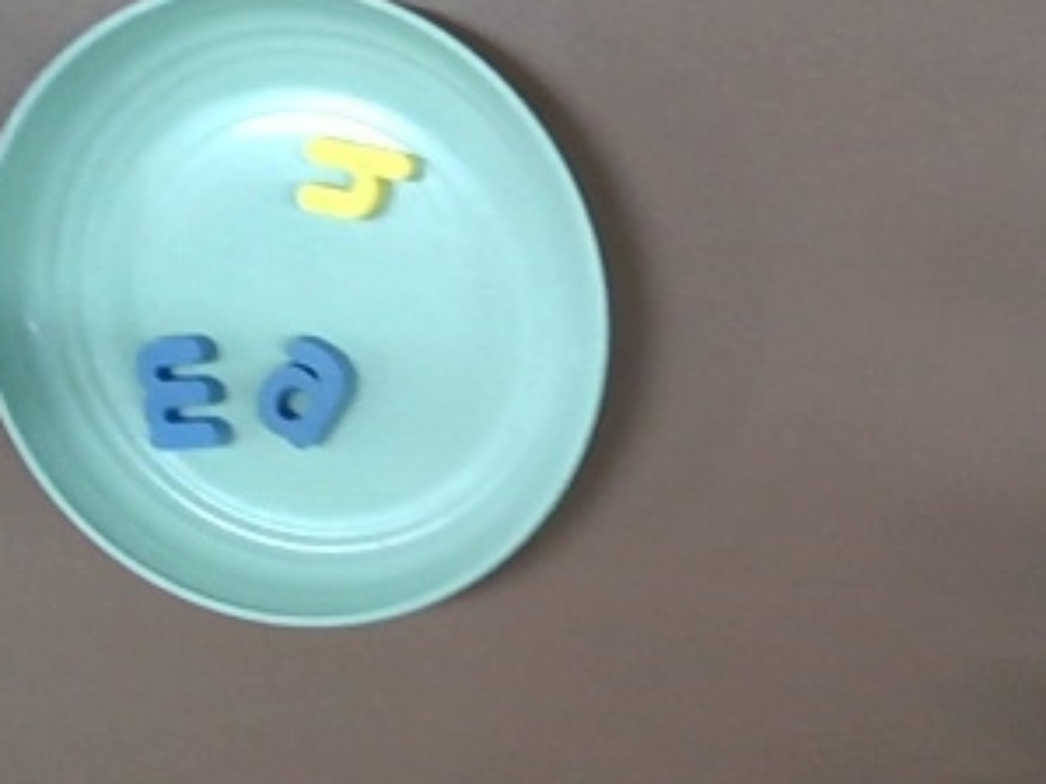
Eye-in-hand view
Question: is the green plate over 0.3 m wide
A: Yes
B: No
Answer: B

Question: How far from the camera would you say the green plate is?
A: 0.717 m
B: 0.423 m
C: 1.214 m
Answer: B

